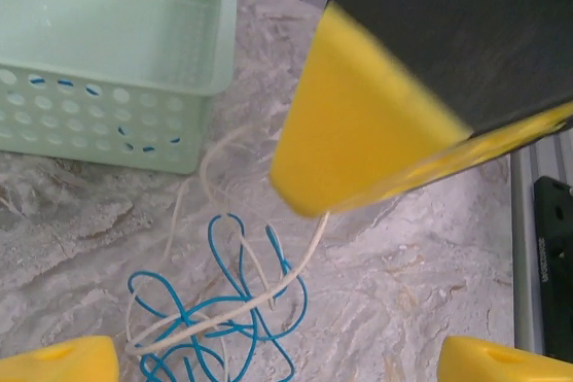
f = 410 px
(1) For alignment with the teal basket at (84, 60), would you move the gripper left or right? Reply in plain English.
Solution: Compared with the jaws, the teal basket at (84, 60) is off to the left.
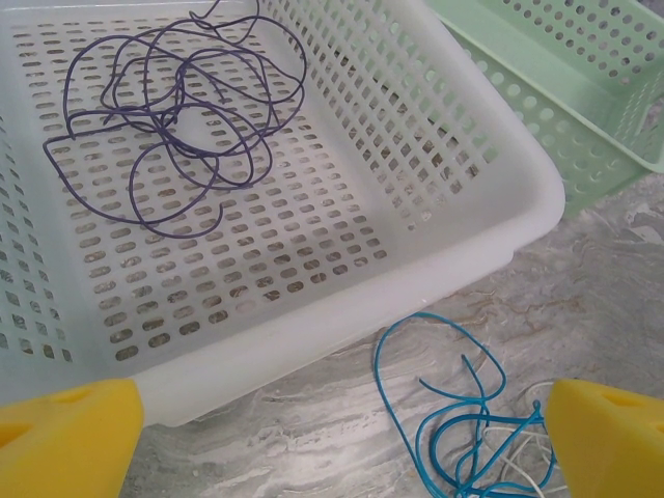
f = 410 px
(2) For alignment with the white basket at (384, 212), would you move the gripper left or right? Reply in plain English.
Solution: Compared with the jaws, the white basket at (384, 212) is off to the right.
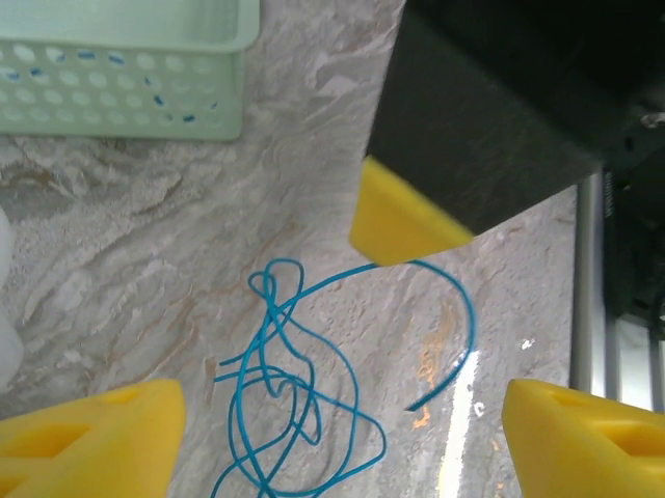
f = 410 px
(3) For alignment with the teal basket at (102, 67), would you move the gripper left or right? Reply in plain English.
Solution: Compared with the jaws, the teal basket at (102, 67) is off to the left.
